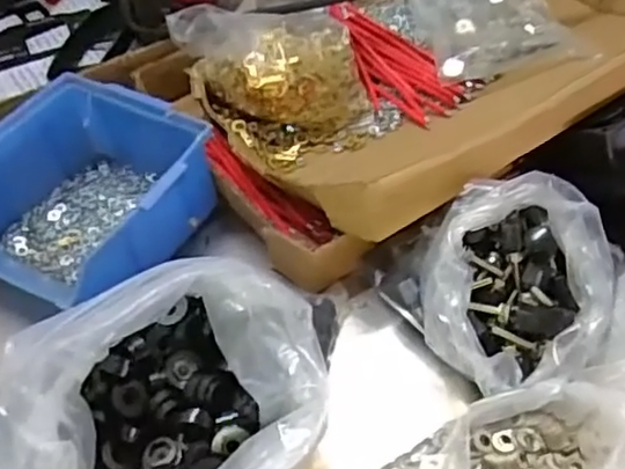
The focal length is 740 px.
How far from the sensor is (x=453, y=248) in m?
0.356

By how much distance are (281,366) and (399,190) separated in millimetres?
112

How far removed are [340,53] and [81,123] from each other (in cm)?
17.9

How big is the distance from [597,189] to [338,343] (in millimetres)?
184

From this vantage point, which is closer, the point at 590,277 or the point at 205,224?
the point at 590,277

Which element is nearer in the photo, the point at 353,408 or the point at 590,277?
the point at 590,277

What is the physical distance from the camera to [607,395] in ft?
1.135

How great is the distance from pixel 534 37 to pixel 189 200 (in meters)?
0.290

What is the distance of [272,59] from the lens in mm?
487

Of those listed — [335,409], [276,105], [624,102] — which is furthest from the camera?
[276,105]

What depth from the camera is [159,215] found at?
434mm

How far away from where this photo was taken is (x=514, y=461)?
13.78 inches

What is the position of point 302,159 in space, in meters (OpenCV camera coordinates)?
(-0.006, -0.051, 0.505)

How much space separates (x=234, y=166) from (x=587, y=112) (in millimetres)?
226

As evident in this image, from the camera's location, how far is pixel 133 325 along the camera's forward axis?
1.159 ft

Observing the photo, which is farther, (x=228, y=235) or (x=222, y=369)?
(x=228, y=235)

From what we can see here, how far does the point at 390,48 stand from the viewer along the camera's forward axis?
547 millimetres

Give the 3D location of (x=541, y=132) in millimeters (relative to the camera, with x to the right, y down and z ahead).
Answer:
(135, -60, 429)

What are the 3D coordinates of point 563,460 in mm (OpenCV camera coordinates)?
(120, 108, 347)

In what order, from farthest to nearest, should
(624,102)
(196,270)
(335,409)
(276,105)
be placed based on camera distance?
1. (276,105)
2. (624,102)
3. (335,409)
4. (196,270)

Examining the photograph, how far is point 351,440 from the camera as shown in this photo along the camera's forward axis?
0.398 meters

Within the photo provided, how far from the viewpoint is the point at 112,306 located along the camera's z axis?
0.346 metres

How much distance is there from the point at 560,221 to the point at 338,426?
0.162 metres
